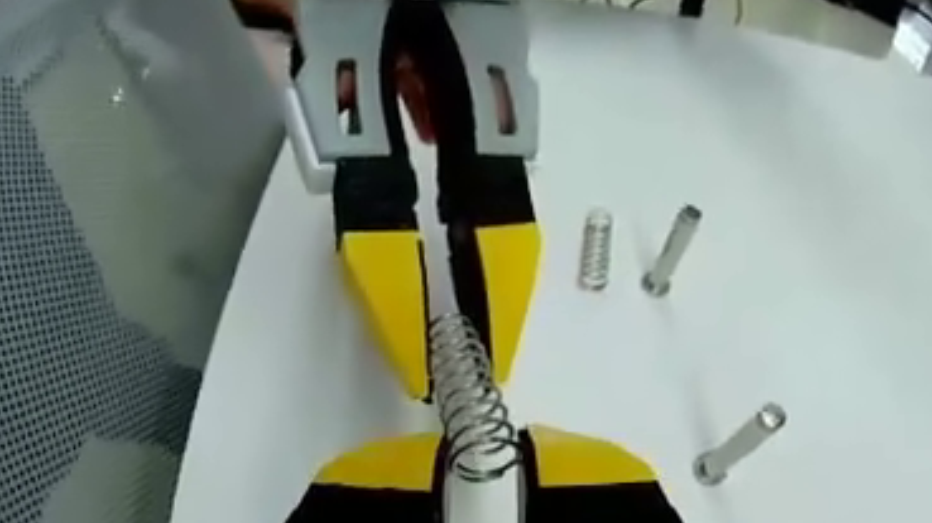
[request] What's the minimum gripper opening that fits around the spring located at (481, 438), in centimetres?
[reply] 1.5 cm
